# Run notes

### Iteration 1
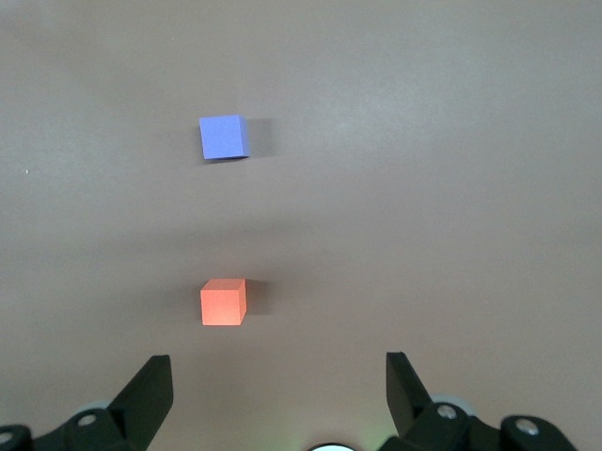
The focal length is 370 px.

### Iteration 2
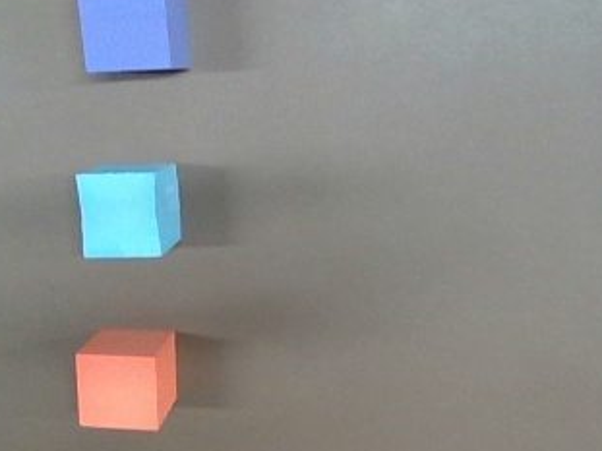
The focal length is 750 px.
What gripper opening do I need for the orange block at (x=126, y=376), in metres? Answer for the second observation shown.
approx. 0.077 m
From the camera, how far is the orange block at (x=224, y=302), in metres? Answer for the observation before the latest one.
approx. 0.583 m
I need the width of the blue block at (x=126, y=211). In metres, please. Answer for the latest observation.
approx. 0.075 m
